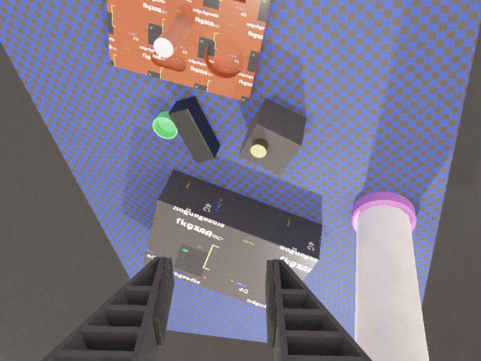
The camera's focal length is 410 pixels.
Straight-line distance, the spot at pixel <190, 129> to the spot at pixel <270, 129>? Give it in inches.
4.6
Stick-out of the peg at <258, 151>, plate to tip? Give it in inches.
0.5
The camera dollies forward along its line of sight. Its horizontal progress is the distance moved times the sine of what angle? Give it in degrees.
44
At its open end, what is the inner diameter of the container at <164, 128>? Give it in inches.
1.3
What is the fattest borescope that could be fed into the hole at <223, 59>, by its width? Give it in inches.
1.9
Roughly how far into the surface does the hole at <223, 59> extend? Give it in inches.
0.5
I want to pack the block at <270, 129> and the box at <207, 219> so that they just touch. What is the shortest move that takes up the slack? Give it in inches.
4.6
